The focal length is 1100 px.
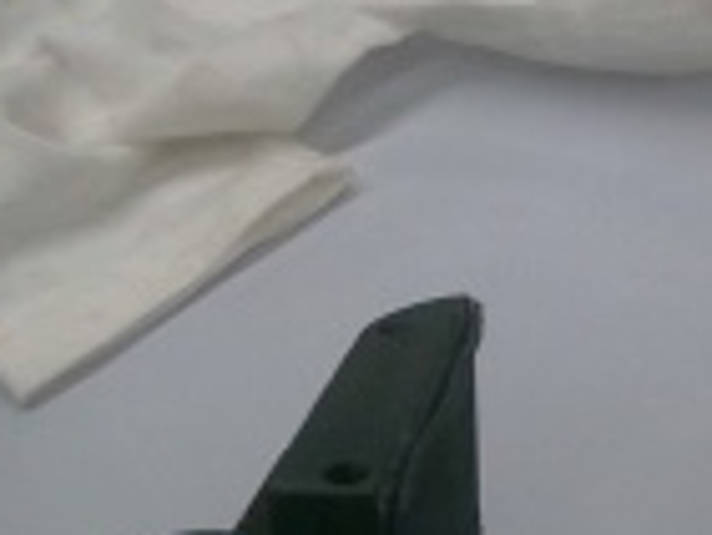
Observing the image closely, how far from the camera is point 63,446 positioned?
219mm

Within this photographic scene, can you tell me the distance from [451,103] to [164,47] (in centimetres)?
7.4

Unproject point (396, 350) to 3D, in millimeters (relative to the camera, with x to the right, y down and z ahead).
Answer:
(4, 7, 93)

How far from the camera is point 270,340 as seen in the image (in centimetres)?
22.9

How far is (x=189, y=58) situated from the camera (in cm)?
29.1

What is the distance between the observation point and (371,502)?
0.235ft

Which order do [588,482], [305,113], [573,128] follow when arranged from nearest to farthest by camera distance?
[588,482], [573,128], [305,113]

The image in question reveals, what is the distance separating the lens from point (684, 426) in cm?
18.7

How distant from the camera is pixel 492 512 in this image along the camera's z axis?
18.3 centimetres

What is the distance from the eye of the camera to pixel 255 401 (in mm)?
216

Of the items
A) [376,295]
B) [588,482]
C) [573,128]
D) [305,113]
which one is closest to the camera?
[588,482]

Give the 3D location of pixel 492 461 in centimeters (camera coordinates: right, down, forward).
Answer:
(2.4, 3.4, 19.2)

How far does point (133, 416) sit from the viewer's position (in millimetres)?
221

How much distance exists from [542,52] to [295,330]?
0.349 ft

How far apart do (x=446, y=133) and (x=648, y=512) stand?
12.5 cm

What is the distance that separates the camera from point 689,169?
24.0 centimetres

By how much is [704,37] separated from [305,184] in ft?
0.344

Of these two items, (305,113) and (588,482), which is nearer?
(588,482)

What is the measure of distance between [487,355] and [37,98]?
13.4cm

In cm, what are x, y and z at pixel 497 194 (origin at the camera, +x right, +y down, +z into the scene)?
(3.3, -1.7, 25.0)

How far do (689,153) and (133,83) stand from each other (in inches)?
5.41

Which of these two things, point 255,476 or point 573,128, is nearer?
point 255,476
